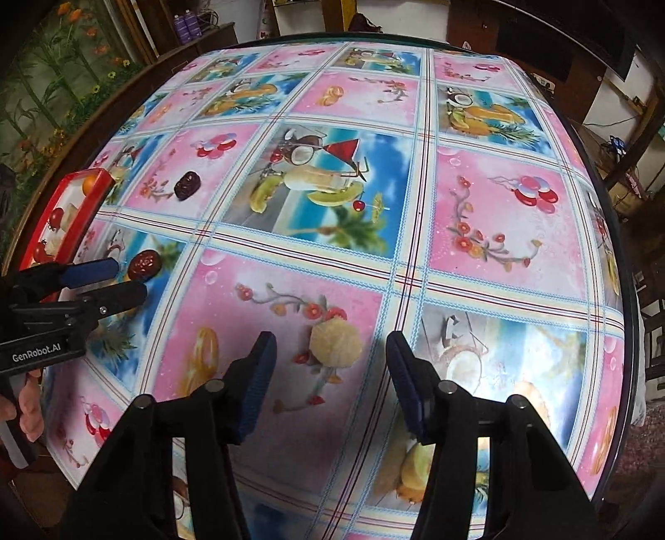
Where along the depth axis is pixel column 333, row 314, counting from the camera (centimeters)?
14.0 cm

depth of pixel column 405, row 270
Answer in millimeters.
146 mm

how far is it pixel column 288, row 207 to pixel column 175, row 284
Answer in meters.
0.098 m

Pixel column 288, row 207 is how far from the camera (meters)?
0.172 m

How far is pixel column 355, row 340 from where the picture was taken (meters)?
0.117 m

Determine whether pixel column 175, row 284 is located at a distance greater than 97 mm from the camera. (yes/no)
yes

